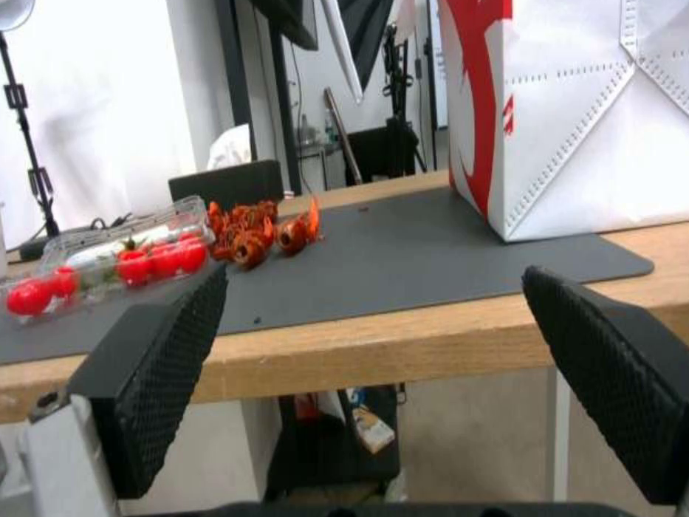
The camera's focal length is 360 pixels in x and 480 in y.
Need depth of pixel (520,393) from the camera. Pixel (520,393) sits about 4.5 feet away.
which is deeper pixel (514,387) or pixel (664,310) That's pixel (514,387).
Less than 8.4 feet from the camera: is that where pixel (267,85) is? (yes/no) yes
what depth is pixel (292,356) at Estimated at 0.7 feet.
depth of pixel (27,162) It's roughly 3.1 feet from the lens.
